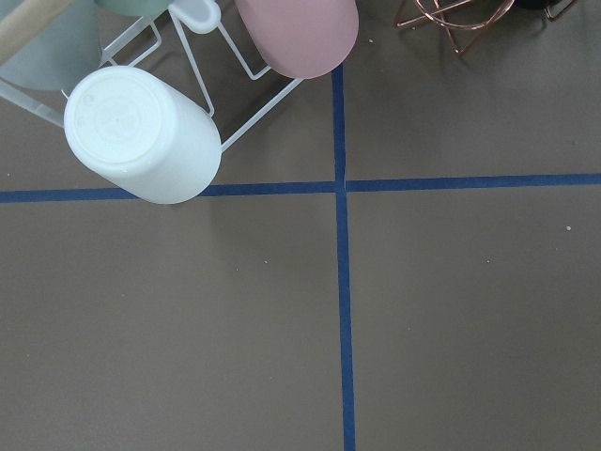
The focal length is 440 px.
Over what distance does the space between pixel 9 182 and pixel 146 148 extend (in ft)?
0.770

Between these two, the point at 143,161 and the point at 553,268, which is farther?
the point at 553,268

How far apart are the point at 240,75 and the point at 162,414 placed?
0.299m

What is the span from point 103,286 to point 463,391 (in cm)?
32.2

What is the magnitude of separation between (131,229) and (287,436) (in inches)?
8.74

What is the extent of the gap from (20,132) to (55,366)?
0.204 m

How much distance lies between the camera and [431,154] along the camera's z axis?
0.379m

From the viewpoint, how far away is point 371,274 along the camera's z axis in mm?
377

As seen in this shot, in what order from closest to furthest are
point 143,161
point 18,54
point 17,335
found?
point 143,161, point 18,54, point 17,335

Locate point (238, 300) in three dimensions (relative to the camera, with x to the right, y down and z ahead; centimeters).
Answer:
(-5.3, 6.2, 37.5)

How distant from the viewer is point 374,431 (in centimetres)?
37.5

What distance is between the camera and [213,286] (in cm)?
37.5

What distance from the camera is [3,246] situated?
1.228 ft

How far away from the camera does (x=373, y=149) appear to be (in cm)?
37.8

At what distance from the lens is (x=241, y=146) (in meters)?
0.378

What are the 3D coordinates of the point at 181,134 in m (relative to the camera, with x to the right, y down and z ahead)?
(-0.063, -0.049, 0.230)

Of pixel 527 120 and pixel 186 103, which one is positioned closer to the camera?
pixel 186 103

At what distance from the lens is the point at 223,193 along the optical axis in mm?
377

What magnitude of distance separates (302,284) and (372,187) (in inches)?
4.05

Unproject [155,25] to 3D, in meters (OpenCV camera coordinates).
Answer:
(-0.126, -0.175, 0.378)

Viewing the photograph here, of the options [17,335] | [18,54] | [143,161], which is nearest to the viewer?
[143,161]

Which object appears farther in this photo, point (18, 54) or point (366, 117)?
point (366, 117)

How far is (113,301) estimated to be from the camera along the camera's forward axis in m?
0.374
